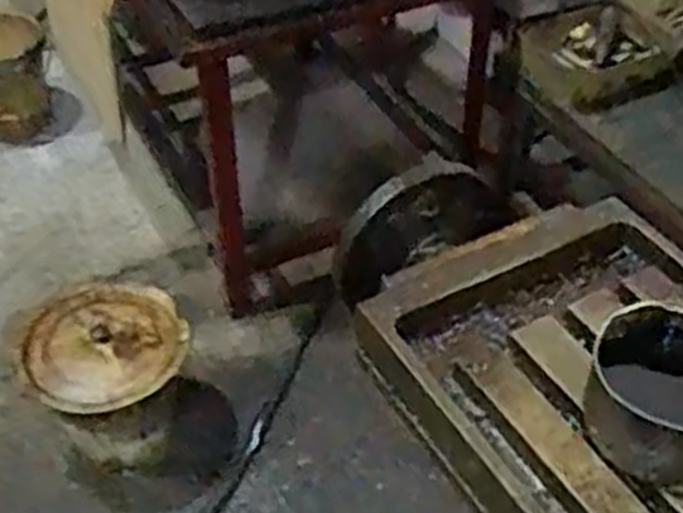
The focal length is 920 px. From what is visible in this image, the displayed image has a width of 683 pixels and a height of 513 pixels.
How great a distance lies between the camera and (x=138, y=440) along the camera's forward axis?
1.528 meters

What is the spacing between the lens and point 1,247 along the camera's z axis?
2050 mm

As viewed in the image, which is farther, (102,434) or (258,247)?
(258,247)

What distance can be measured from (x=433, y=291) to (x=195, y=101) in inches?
73.78

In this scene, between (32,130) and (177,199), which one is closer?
(177,199)

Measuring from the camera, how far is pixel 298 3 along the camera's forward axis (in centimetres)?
155.4

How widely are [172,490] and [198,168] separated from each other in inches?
30.03

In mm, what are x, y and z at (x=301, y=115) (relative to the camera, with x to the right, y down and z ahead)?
(-105, -368, 2421)

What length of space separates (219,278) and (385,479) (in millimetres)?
625

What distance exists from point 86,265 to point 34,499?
0.583 meters

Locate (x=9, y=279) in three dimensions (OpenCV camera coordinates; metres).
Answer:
(-0.695, 0.049, 1.961)

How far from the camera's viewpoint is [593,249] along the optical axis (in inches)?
28.17

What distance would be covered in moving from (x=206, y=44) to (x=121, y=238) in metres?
0.751

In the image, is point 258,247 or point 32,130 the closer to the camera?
point 258,247

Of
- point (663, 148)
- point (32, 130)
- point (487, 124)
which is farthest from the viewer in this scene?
point (32, 130)

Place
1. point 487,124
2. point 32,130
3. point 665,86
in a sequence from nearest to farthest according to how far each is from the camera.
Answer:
1. point 665,86
2. point 487,124
3. point 32,130

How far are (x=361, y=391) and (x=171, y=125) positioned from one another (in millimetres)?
843

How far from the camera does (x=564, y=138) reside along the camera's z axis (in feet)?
6.042

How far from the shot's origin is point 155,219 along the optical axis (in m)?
2.060

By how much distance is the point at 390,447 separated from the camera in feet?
5.130

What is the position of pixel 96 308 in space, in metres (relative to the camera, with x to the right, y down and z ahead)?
(-0.394, 0.084, 1.503)

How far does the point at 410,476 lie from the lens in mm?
1537

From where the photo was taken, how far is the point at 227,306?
192.9 cm
